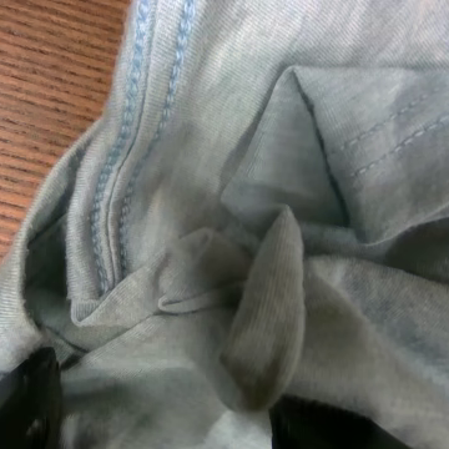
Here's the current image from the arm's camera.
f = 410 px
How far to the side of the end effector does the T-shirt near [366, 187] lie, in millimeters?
The left/right displacement of the T-shirt near [366, 187] relative to the tool tip is 41 mm right.
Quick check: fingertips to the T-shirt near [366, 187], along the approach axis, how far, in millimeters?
For the fingertips to be even with the T-shirt near [366, 187], the arm must advance 6 mm.
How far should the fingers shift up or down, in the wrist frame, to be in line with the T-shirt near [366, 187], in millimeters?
On the wrist cam picture, the T-shirt near [366, 187] is away from where the fingers aim, vertically, by 43 mm up.
